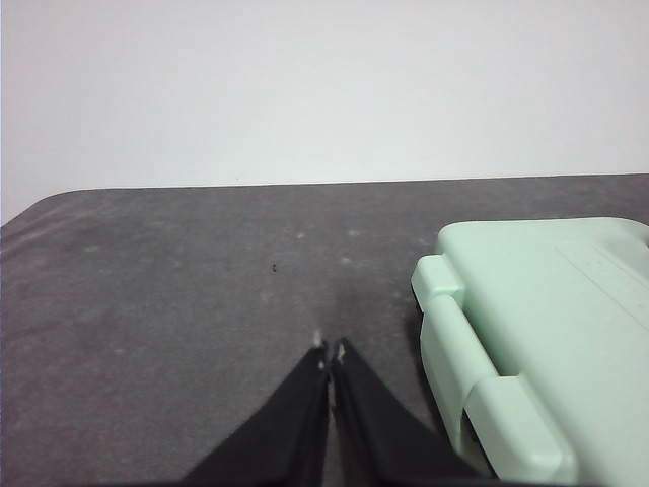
Seen from the camera, the surface at x=310, y=65 lies at a depth of 65.9 cm.
The z-distance from the camera to the surface at x=1, y=369 is 34.0 cm.
By my estimate, the surface at x=529, y=365 is 21.5 cm from the camera.
The scene depth at the surface at x=522, y=416 is 19.4 cm.
In this image, the depth of the surface at x=248, y=42 is roughly 63.9 cm.
The surface at x=405, y=76 has a depth from the camera of 67.7 cm.
